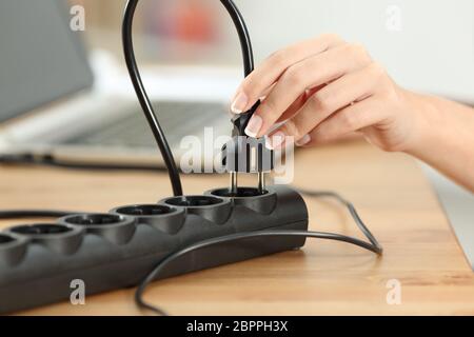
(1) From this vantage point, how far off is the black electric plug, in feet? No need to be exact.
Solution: 3
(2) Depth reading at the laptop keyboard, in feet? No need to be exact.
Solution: 5
